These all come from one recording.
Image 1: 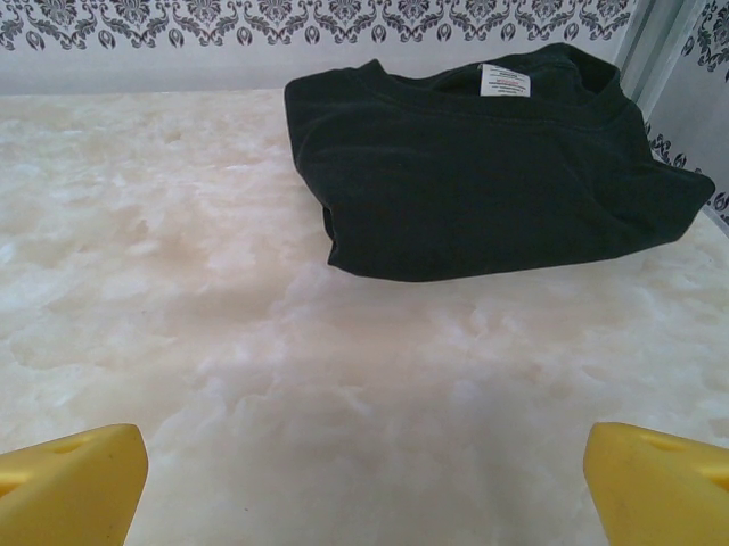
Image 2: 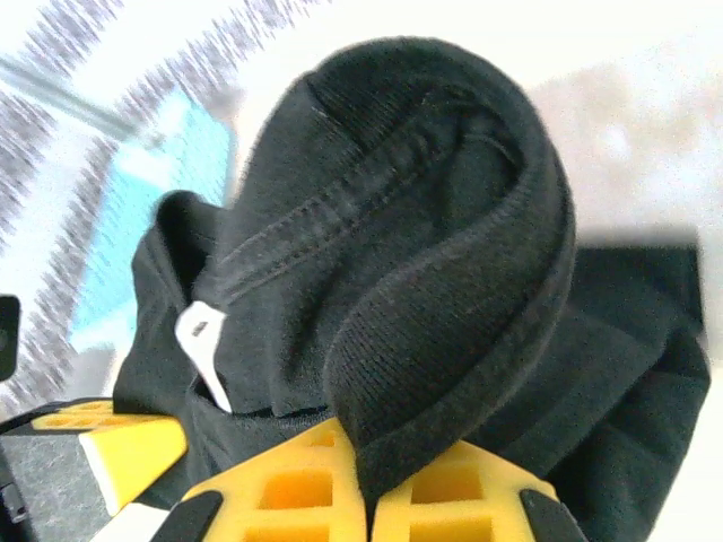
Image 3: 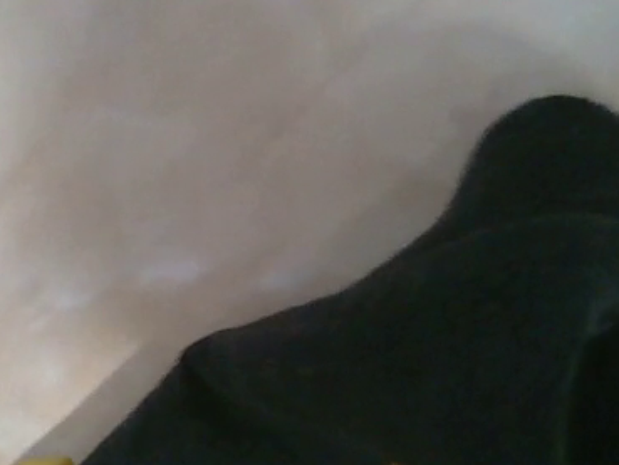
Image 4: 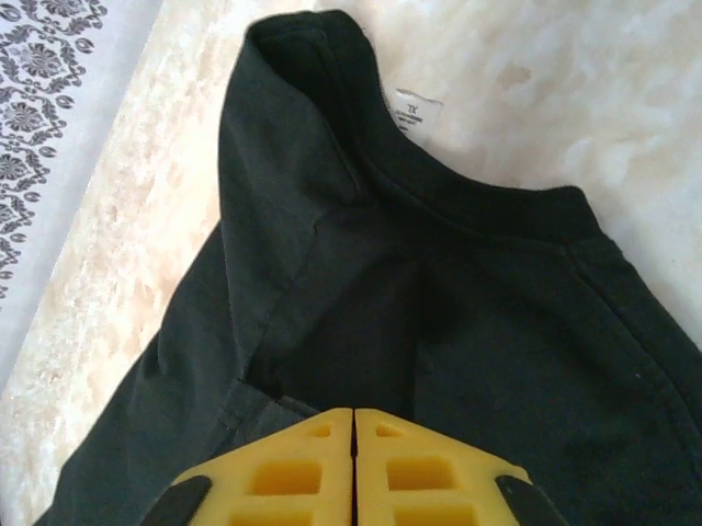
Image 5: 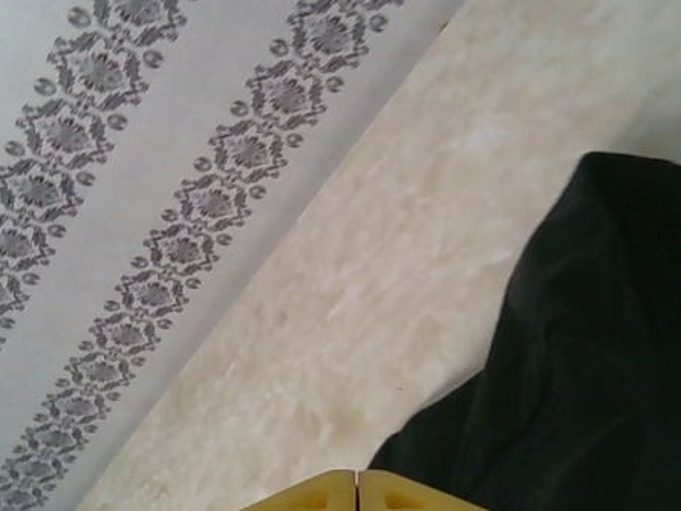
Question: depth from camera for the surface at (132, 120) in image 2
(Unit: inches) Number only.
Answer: 29.3

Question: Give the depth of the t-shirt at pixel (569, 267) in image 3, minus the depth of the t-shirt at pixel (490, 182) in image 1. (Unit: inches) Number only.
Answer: -6.1

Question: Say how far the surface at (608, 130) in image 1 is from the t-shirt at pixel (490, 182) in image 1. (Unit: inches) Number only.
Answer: 3.9

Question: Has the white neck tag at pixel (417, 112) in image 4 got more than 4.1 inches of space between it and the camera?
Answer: yes

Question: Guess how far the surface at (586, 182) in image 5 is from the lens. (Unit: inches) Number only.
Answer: 11.3

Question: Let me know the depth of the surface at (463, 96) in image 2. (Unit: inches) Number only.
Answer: 3.0

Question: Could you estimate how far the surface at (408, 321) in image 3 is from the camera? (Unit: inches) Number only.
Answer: 3.2

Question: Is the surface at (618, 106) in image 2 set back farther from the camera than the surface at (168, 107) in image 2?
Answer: no

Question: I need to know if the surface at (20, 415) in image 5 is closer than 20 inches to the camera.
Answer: no

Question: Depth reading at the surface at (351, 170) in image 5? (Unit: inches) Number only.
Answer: 20.4

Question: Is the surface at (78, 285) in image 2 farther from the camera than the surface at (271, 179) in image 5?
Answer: yes

